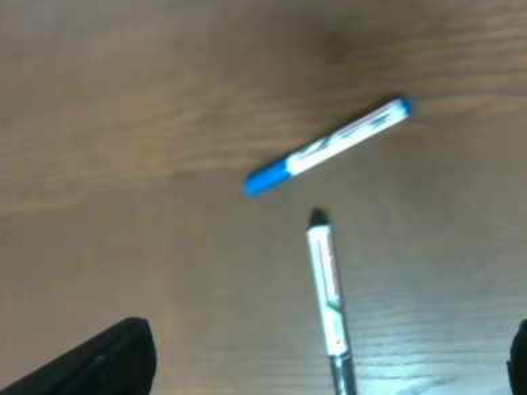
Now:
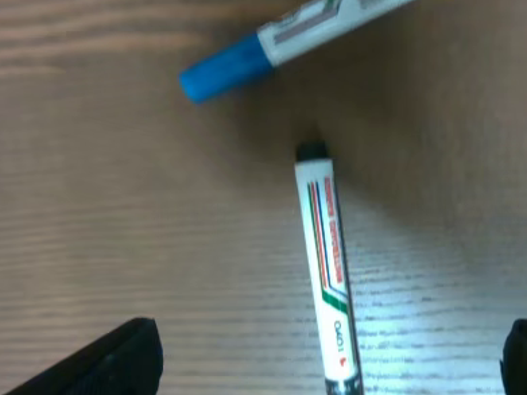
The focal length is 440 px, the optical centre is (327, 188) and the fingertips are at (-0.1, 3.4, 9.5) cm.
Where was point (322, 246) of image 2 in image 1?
[325, 274]
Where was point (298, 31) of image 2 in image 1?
[308, 156]
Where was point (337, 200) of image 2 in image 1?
[335, 247]
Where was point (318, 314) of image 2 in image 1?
[323, 316]
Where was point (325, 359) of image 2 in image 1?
[328, 343]
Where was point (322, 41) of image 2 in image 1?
[320, 160]
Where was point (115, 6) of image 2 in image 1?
[205, 144]
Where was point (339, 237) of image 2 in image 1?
[336, 268]
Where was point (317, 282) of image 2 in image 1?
[323, 296]
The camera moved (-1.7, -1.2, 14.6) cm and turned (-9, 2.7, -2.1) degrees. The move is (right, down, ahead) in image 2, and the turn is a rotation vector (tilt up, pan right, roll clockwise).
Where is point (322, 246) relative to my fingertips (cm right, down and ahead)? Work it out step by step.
Same point in image 1: (325, 274)
Lens distortion: small
With the camera's turn undone = (325, 274) rotated by (9, -2.7, 2.1) degrees = (303, 203)
Disparity in y = 203 - 246 = -43 px
Pixels from centre = 203 - 188 = 15 px
Depth = (focal length × move down - pixels from centre × move ahead) / disparity = (440 × (-1.2) - 15 × 14.6) / (-43) = (-528 - 219) / (-43) = -747 / (-43) = 17.4 cm
Right of the camera = (x - centre x) × depth / focal length = (322 - 327) × 17.4 / 440 = -0.2 cm
Down from the camera = (y - centre y) × depth / focal length = (246 - 188) × 17.4 / 440 = 2.3 cm
Offset = (right, down, depth) - fingertips = (-0.2, 2.3, 17.4) - (-0.1, 3.4, 9.5) = (-0.1, -1.1, 7.9) cm
If I closed now, would that point be between the fingertips? no
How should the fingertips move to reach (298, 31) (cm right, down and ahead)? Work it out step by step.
Same point in image 1: (308, 156)
Lens distortion: small
With the camera's turn undone = (308, 156) rotated by (9, -2.7, 2.1) degrees = (289, 84)
Disparity in y = 84 - 31 = 53 px
Pixels from centre = 84 - 188 = -104 px
Depth = (focal length × move down - pixels from centre × move ahead) / disparity = (440 × (-1.2) - (-104) × 14.6) / 53 = (-528 - (-1518.4)) / 53 = 990.4 / 53 = 18.7 cm
Right of the camera = (x - centre x) × depth / focal length = (298 - 327) × 18.7 / 440 = -1.2 cm
Down from the camera = (y - centre y) × depth / focal length = (31 - 188) × 18.7 / 440 = -6.7 cm
Offset = (right, down, depth) - fingertips = (-1.2, -6.7, 18.7) - (-0.1, 3.4, 9.5) = (-1.1, -10.1, 9.2) cm
If I closed now, would that point be between the fingertips? no
